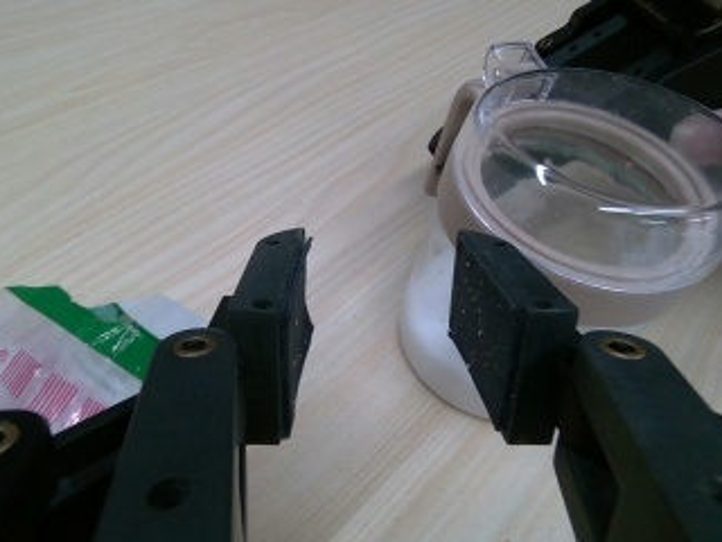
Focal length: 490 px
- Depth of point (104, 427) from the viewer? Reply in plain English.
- Measured from the camera, point (104, 427) is 2.7 inches away.
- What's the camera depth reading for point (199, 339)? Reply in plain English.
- The estimated depth of point (199, 339) from the camera is 2.9 inches.
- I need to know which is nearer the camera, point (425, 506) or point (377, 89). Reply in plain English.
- Between point (425, 506) and point (377, 89), the one more in the foreground is point (425, 506).
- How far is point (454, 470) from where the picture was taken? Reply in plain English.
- The depth at point (454, 470) is 7.2 inches.
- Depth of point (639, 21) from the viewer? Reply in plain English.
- From the lens, point (639, 21) is about 7.6 inches away.
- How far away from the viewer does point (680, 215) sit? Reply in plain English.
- Point (680, 215) appears at a camera distance of 5.1 inches.
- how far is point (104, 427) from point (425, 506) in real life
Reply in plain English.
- The segment joining point (425, 506) and point (104, 427) has a length of 5.3 inches.
